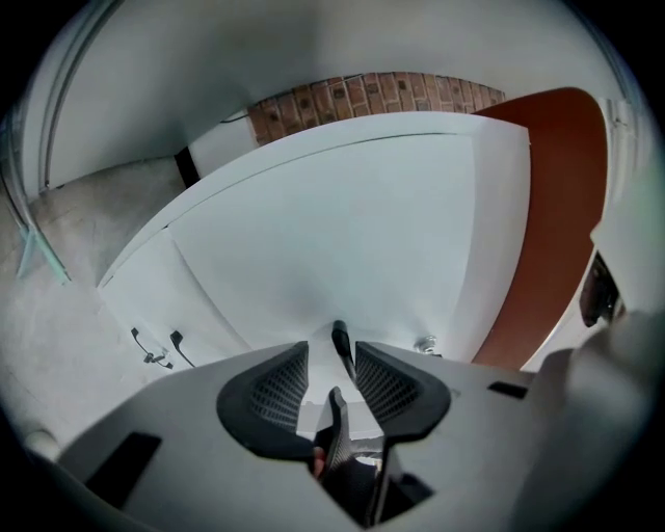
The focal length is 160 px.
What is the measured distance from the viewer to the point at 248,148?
0.457m

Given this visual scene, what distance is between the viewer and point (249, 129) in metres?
0.421

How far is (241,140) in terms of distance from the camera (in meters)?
0.438

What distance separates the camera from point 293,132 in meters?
0.452
